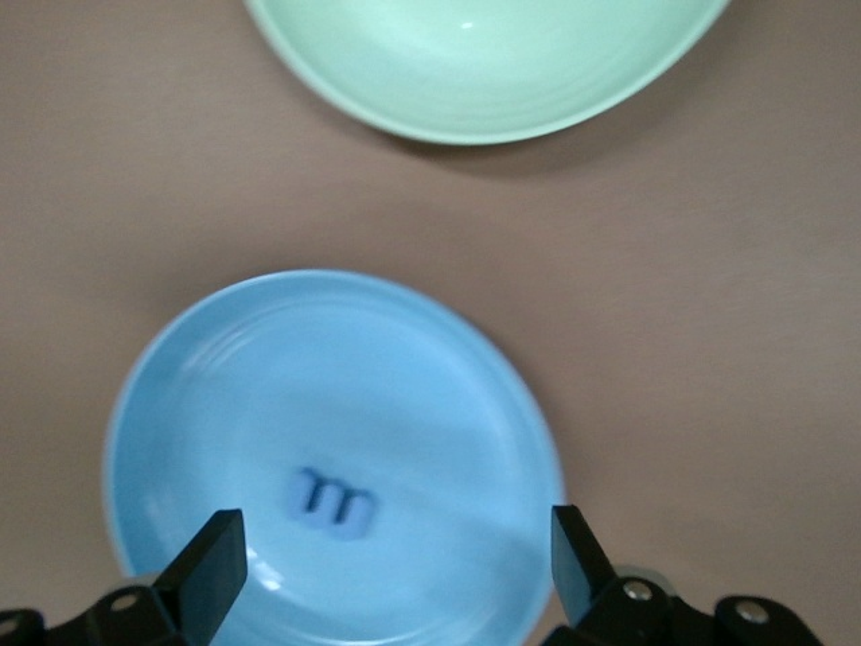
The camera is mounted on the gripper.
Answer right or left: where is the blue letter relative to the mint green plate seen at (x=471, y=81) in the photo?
left
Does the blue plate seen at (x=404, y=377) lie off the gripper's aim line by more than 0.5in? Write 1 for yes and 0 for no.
1
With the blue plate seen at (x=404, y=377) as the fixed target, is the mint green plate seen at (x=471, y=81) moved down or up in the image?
down
